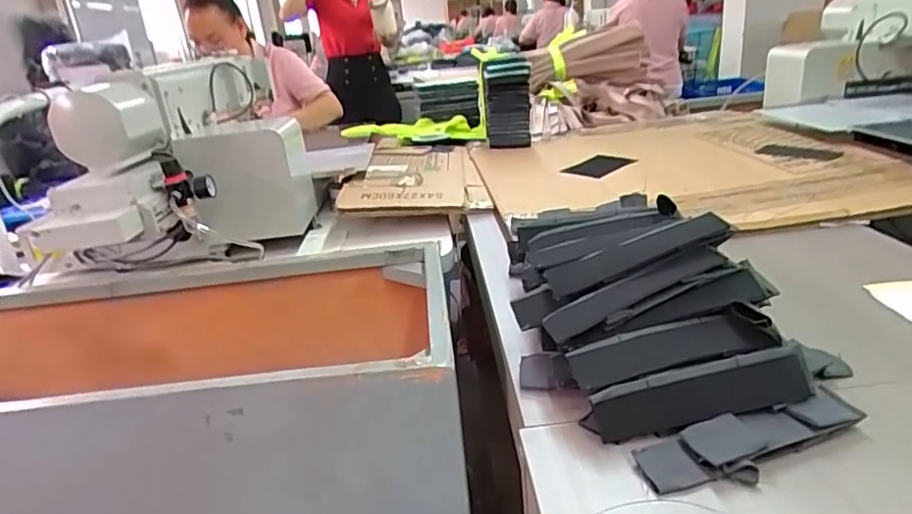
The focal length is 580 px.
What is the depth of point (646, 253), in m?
0.59
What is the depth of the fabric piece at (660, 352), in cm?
52.1
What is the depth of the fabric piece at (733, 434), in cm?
47.5
